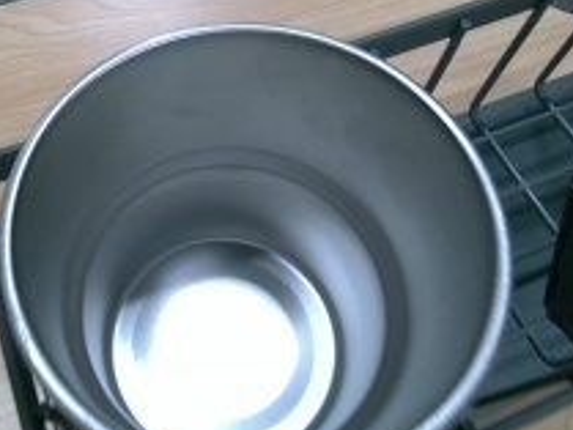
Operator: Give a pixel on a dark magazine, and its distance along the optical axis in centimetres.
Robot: not in frame
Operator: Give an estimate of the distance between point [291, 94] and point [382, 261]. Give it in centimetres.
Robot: 3.8 centimetres
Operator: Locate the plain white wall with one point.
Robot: no plain white wall in view
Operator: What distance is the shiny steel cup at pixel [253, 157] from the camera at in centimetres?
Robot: 12.5 centimetres
